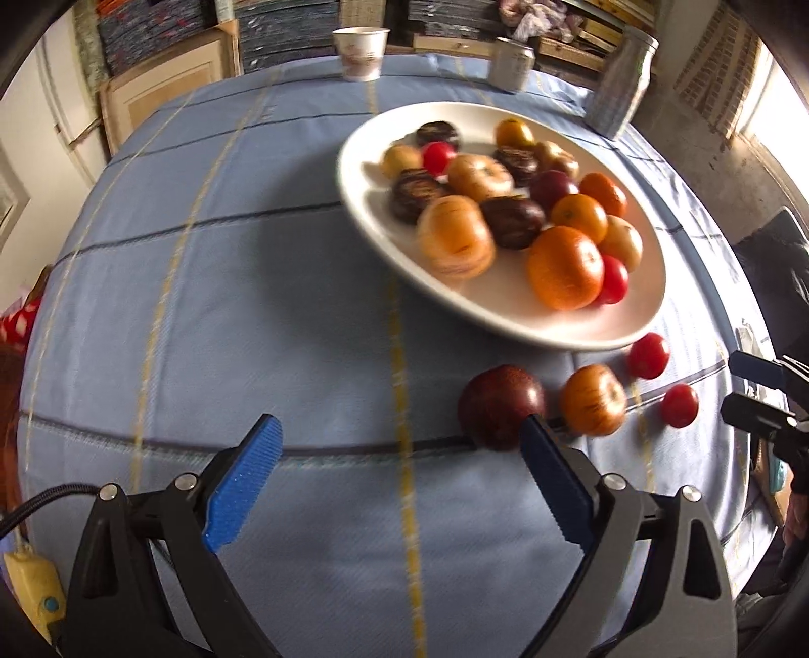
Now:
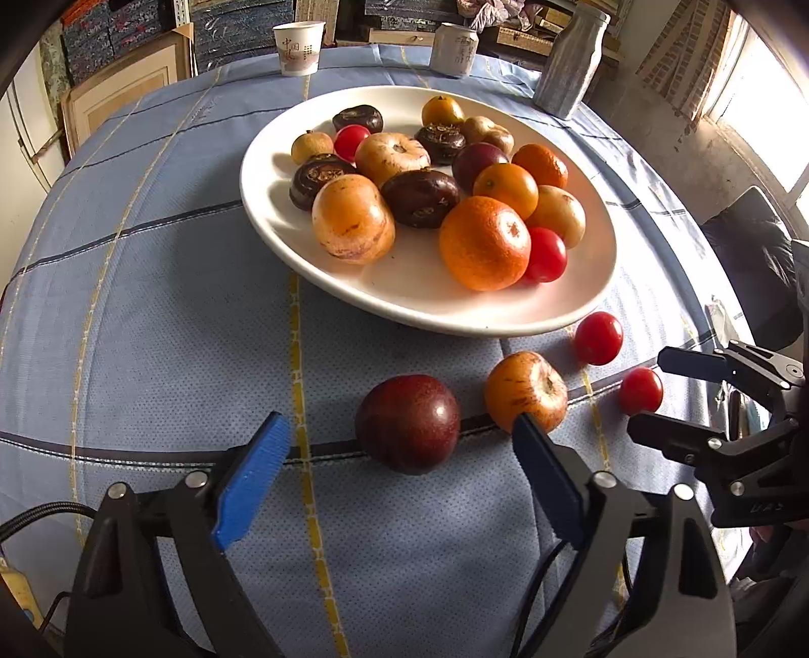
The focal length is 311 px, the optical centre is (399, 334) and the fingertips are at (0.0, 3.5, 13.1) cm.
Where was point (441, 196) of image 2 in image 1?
[530, 223]
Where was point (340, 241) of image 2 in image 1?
[451, 258]
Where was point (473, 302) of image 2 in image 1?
[552, 319]
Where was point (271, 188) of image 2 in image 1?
[366, 196]
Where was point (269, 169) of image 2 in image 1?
[360, 177]
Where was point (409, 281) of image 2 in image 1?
[500, 296]
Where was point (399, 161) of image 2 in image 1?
[488, 184]
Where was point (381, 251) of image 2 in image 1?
[484, 269]
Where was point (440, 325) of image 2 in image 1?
[529, 337]
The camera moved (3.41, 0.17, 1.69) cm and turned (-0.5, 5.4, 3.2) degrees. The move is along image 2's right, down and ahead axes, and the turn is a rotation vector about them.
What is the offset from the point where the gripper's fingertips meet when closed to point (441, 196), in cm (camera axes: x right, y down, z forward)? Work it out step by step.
Match in image 1: (530, 223)
Lens distortion: too large to triangulate
Estimated depth ≈ 14.4 cm
Right of the camera ≈ 2.1 cm
Down from the camera ≈ -6.9 cm
From the fingertips = (right, down, depth) − fingertips = (2.1, -6.9, 14.4) − (0.0, 3.5, 13.1) = (2.1, -10.4, 1.3) cm
Between the fingers? no
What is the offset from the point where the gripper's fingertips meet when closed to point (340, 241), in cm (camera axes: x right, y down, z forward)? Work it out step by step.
Match in image 1: (451, 258)
Lens distortion: small
Without the rotation = (451, 258) rotated by (0.5, -5.4, -3.2) degrees = (417, 254)
Shift in x = 417 − 340 = 77 px
Pixels from centre = 417 − 399 = 18 px
Depth = (focal length × move right − pixels from centre × move ahead) / shift = (311 × 3.41 − 18 × 1.69) / 77 = (1060.51 − 30.42) / 77 = 1030.09 / 77 = 13.4 cm
Right of the camera ≈ -2.7 cm
Down from the camera ≈ -4.2 cm
From the fingertips = (right, down, depth) − fingertips = (-2.7, -4.2, 13.4) − (0.0, 3.5, 13.1) = (-2.7, -7.7, 0.3) cm
Between the fingers? no
